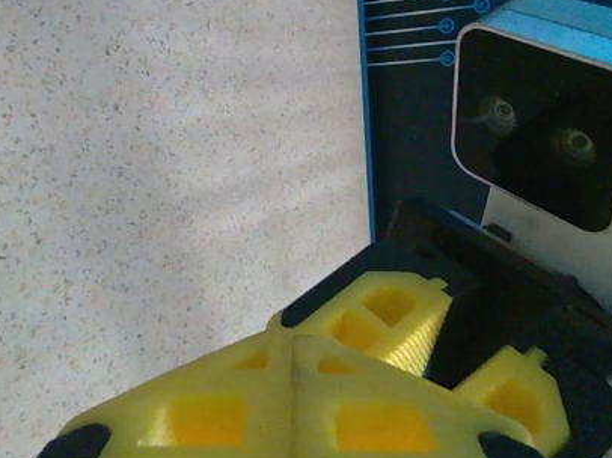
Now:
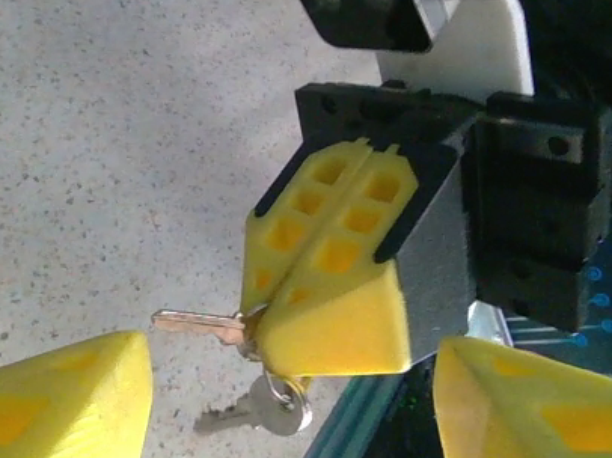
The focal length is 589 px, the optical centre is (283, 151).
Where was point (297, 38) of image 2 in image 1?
[275, 127]
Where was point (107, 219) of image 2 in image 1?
[14, 281]
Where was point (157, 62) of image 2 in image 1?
[125, 120]
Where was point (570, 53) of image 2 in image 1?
moved
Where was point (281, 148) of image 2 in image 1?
[225, 238]
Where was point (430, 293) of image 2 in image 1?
out of view
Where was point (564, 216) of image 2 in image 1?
moved
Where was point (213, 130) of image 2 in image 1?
[161, 205]
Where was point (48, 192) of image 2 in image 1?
out of view
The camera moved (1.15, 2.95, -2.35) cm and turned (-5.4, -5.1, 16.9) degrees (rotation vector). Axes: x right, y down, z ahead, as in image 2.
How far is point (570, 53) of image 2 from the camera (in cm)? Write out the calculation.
In image 1: it moved, so can't triangulate
Depth by eye ≈ 21.6 cm
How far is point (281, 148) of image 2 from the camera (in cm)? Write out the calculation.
In image 1: (225, 238)
Lens distortion: small
With the camera's turn undone = (225, 238) rotated by (5.4, 5.1, -16.9) degrees = (297, 188)
Disparity in y = 188 - 148 = 40 px
Pixels from centre = 188 - 151 = 37 px
Depth = (focal length · move down - pixels from centre · move ahead) / disparity = (589 · 2.95 - 37 · (-2.35)) / 40 = (1737.55 - (-86.95)) / 40 = 1824.5 / 40 = 45.6 cm
